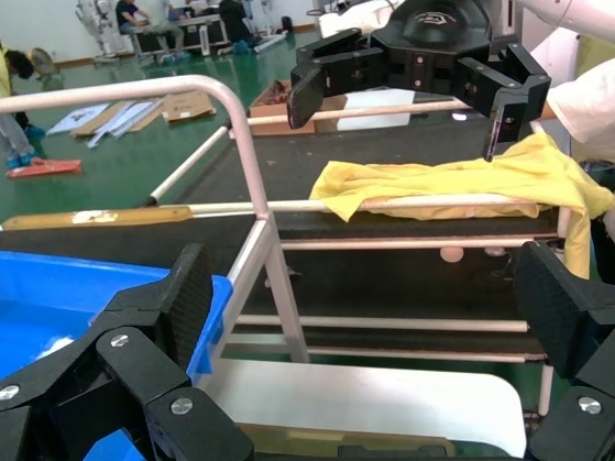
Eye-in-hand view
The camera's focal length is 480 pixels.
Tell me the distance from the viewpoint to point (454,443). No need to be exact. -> around 65 cm
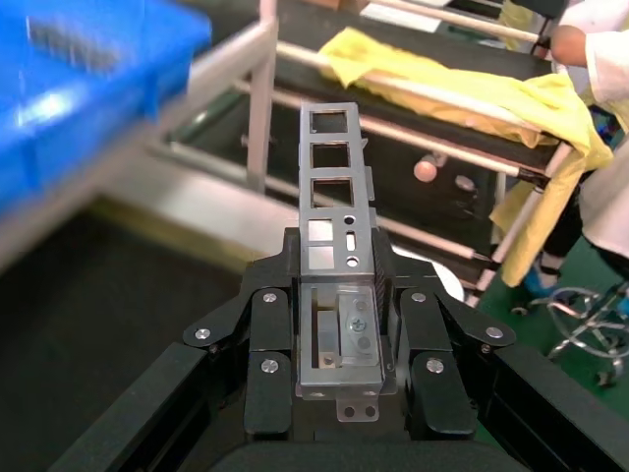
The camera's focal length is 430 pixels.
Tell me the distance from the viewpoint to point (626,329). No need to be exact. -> around 151 cm
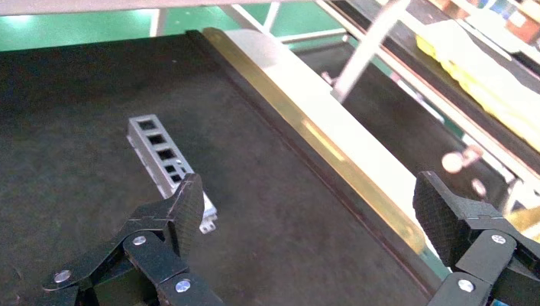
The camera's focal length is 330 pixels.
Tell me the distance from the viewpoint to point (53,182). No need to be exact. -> around 29 cm
